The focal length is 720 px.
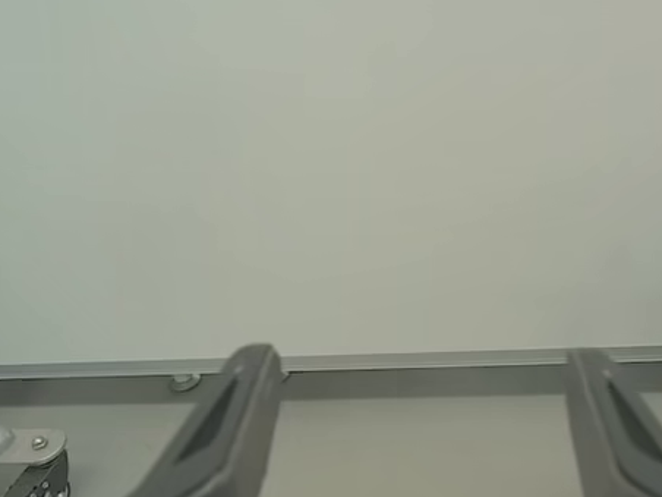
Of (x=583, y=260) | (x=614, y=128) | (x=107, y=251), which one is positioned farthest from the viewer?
(x=107, y=251)

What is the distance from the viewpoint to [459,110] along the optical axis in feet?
2.01

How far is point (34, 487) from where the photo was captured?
70.7cm

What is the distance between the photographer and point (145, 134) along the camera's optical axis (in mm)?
670

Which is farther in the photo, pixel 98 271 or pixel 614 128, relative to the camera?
pixel 98 271

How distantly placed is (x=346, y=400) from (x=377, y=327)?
0.404 ft

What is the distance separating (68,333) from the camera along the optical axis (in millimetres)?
805

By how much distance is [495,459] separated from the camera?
2.289ft

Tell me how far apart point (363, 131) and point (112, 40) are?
0.732ft

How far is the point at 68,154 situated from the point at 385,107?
0.30 m

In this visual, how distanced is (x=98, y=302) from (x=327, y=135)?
0.32 metres

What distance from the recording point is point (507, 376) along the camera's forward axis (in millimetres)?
803

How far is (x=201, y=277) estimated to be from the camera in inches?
29.19

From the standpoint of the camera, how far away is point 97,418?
0.86m

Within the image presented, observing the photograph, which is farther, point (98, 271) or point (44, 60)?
point (98, 271)

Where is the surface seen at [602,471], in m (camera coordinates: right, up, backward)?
(0.033, -0.027, -0.083)

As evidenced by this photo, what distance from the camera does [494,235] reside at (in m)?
0.67

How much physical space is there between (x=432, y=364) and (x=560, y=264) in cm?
17.5

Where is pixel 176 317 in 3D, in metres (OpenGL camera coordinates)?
(-0.162, -0.074, -0.772)

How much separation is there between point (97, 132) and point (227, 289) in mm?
192

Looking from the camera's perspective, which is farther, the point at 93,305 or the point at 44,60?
the point at 93,305

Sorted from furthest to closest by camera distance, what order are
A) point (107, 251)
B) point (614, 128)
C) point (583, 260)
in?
point (107, 251)
point (583, 260)
point (614, 128)

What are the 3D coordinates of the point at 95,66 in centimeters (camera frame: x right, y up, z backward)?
(-20.0, 15.4, -64.6)
